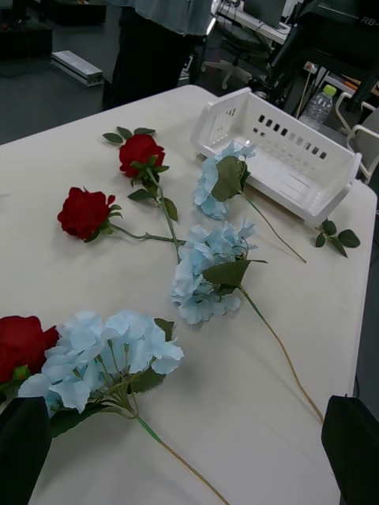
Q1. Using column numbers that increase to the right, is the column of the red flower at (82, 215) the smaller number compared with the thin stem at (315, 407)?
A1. yes

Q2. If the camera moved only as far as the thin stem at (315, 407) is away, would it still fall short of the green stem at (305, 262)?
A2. yes

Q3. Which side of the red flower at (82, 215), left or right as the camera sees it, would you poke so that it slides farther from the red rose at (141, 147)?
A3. right

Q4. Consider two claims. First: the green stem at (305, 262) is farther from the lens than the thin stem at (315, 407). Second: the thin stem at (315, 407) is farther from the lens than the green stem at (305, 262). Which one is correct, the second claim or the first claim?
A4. the first claim

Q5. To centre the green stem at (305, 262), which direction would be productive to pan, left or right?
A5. right

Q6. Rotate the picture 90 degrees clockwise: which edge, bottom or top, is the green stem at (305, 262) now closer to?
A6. bottom

